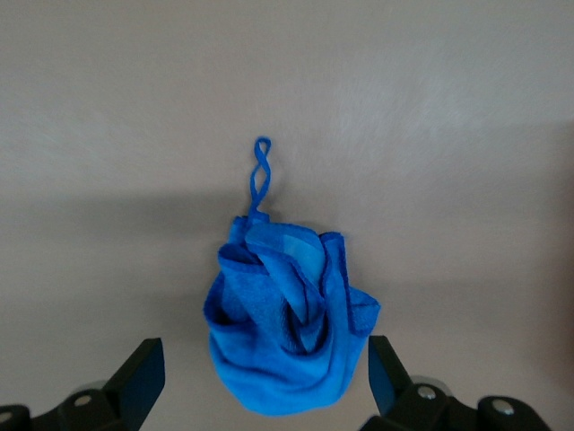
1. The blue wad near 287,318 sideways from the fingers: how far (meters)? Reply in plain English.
The lateral offset of the blue wad near 287,318 from the gripper fingertips is 0.010 meters right.
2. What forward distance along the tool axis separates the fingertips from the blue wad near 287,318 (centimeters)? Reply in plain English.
Ignoring sideways offset, the blue wad near 287,318 is ahead of the fingertips along the gripper's pointing direction by 5.1 centimeters.
